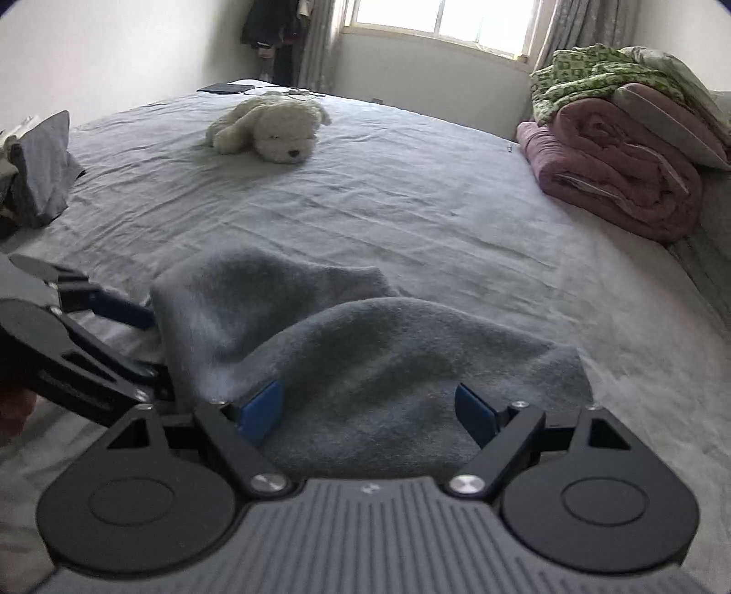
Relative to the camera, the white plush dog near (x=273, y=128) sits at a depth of 0.522 m.
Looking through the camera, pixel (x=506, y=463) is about 0.064 m away.
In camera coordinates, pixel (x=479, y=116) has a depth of 1.900 m.
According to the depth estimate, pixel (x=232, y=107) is 0.959 m from the camera.
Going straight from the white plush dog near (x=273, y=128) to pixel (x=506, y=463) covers 0.606 m.
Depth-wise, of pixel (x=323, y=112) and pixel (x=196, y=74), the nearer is pixel (x=323, y=112).
